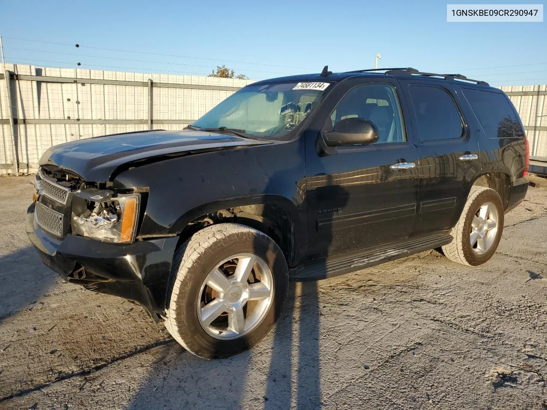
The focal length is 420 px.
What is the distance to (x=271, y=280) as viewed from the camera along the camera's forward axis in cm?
294

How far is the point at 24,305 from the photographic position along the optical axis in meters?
3.48

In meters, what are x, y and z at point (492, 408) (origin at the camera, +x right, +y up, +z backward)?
(1.21, -1.12, -2.35)

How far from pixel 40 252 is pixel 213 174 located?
1319 millimetres

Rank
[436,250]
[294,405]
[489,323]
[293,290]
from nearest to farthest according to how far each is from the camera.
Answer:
[294,405]
[489,323]
[293,290]
[436,250]

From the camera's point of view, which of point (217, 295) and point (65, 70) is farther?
point (65, 70)

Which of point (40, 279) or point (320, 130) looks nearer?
point (320, 130)

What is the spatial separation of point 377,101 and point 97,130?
8.99m

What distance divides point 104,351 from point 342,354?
1605 millimetres

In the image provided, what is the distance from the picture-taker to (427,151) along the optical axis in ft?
12.9

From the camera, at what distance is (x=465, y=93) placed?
4570 millimetres

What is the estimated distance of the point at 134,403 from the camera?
91.9 inches

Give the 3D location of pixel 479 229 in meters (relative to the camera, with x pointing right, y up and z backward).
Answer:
(2.26, -0.27, -4.65)

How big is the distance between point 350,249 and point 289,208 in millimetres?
824

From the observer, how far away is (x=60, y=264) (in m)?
2.61

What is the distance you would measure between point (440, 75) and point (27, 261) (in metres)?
4.75

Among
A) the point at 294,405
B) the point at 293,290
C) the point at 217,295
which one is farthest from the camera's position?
the point at 293,290

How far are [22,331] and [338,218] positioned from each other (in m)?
2.48

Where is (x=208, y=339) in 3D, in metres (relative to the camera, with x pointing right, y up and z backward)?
(-0.41, -0.86, -2.70)

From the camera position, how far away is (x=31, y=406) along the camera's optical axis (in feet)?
7.52

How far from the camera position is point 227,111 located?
4141 millimetres

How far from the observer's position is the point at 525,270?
179 inches
